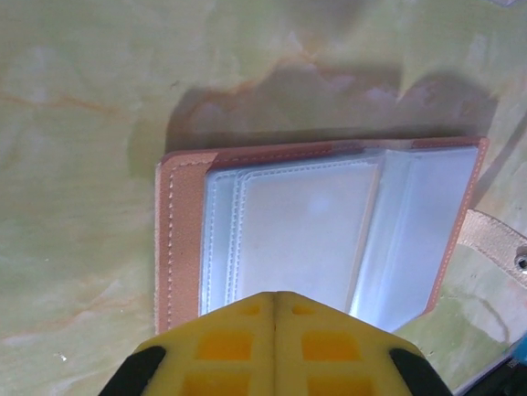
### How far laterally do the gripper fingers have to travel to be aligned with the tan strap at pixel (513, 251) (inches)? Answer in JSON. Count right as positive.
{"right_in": 4.5}

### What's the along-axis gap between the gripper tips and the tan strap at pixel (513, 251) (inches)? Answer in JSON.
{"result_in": 2.6}

